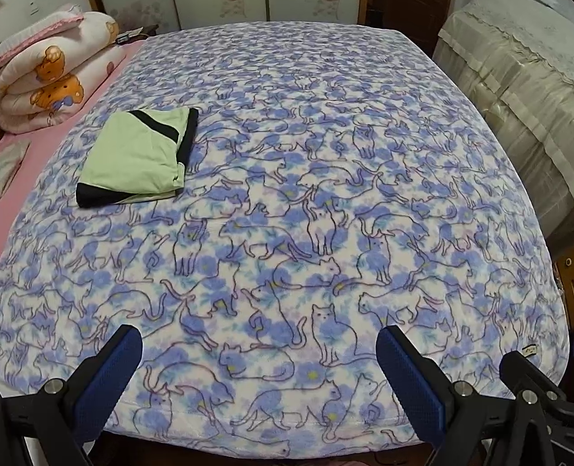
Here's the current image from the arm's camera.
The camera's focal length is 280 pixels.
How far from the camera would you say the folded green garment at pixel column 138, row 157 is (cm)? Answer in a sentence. Measured from the camera, the folded green garment at pixel column 138, row 157 is 56.5 cm away.
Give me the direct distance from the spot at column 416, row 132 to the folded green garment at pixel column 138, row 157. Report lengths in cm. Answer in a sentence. Going straight from the spot at column 416, row 132 to the folded green garment at pixel column 138, row 157 covers 72.2 cm.
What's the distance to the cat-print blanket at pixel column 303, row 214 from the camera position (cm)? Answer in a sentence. The depth of the cat-print blanket at pixel column 303, row 214 is 53.0 cm.
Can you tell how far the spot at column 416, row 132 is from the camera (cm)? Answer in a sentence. The distance between the lens and the spot at column 416, row 132 is 68.3 cm.
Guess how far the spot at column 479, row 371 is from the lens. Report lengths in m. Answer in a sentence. Looking through the camera, the spot at column 479, row 371 is about 0.373 m away.
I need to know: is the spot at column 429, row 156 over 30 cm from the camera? Yes
